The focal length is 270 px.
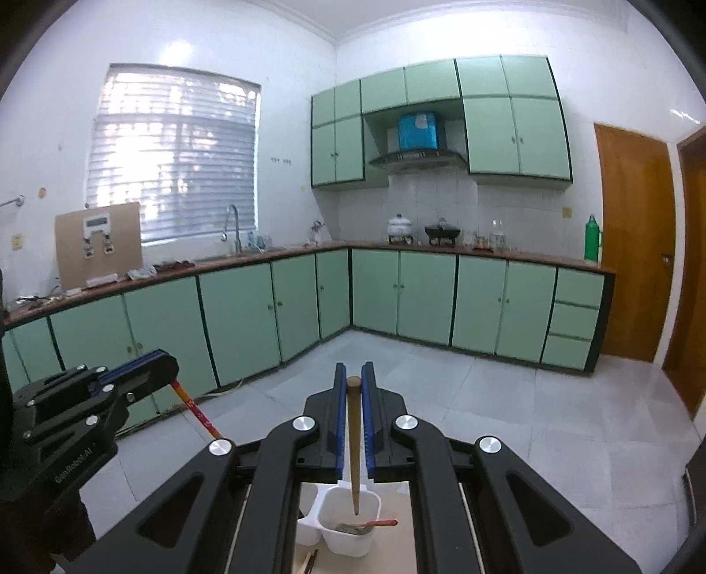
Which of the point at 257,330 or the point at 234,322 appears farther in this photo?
the point at 257,330

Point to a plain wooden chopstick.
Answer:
(354, 442)

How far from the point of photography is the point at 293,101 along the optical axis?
2117 millimetres

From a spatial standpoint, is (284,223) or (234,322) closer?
(234,322)

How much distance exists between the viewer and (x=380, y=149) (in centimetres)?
232.6

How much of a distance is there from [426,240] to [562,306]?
1.404 metres

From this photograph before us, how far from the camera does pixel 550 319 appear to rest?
1496 mm

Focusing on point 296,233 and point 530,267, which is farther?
point 296,233

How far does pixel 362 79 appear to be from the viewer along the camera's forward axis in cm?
189.7

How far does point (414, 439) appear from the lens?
73mm

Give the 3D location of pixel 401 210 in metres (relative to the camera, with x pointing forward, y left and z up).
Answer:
(2.537, -0.477, 0.891)

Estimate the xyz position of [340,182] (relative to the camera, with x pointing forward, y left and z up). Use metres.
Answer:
(2.352, 0.119, 1.104)

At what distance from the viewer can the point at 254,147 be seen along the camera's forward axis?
1941 mm

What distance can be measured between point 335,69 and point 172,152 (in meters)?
2.334

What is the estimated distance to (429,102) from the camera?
1671mm

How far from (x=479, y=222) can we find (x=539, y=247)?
58.6cm

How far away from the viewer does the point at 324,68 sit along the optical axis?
2.295 m

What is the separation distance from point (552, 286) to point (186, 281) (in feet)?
7.203

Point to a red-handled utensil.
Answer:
[375, 524]
